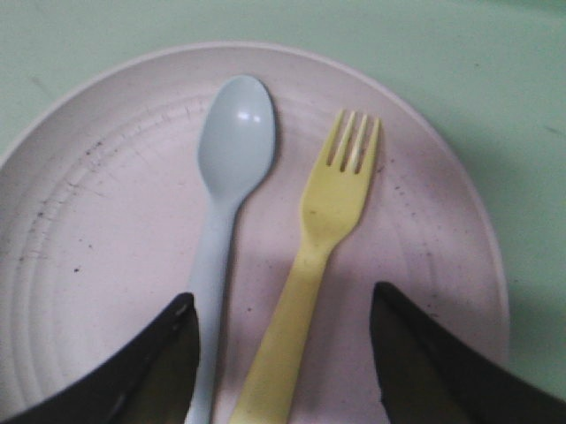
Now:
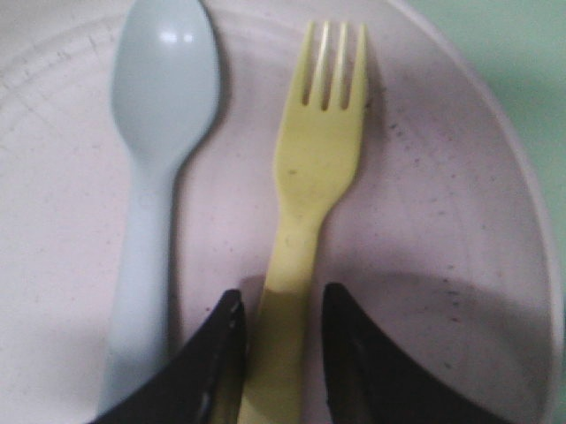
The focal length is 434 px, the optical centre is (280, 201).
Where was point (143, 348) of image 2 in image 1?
[202, 331]
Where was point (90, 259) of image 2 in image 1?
[168, 264]
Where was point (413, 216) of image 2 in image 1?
[408, 255]
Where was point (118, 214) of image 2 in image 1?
[192, 233]
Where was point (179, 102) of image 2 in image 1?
[245, 157]
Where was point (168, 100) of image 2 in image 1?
[237, 155]
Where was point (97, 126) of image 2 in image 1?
[183, 169]
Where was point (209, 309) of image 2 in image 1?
[250, 310]
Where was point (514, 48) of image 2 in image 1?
[491, 139]
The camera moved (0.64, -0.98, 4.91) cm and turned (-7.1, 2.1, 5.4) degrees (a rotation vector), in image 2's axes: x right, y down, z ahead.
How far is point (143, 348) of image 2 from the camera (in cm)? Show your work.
In image 1: (202, 331)
Lens distortion: small
With the camera's turn undone = (202, 331) rotated by (7.1, -2.1, -5.4) degrees = (198, 282)
Shift in y = 282 - 348 = -66 px
Pixels from centre = 282 - 201 = 81 px
Depth = (focal length * move down - pixels from centre * move ahead) / shift = (434 * (-0.98) - 81 * 4.91) / (-66) = (-425.32 - 397.71) / (-66) = -823.03 / (-66) = 12.5 cm
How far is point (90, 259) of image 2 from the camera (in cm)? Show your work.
In image 1: (168, 264)
Lens distortion: small
With the camera's turn undone = (168, 264) rotated by (7.1, -2.1, -5.4) degrees = (156, 221)
Shift in x = 156 - 90 = 66 px
Pixels from centre = 156 - 280 = -124 px
Depth = (focal length * move right - pixels from centre * move ahead) / shift = (434 * 0.64 - (-124) * 4.91) / 66 = (277.76 - (-608.84)) / 66 = 886.6 / 66 = 13.4 cm
